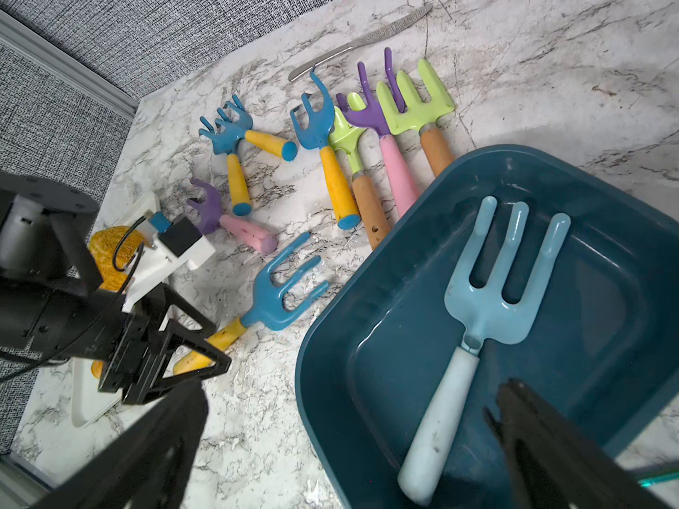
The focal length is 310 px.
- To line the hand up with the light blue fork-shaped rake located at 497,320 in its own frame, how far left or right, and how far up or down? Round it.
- 0.11m right and 0.08m down
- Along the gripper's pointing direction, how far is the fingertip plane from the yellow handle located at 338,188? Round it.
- 0.26m
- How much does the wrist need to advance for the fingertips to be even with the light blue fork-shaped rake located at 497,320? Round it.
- 0.12m
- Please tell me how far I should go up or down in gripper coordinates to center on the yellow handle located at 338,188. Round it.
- 0.03m down
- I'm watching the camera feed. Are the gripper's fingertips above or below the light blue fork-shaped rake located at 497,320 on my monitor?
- below
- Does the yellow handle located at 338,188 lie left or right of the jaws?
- left
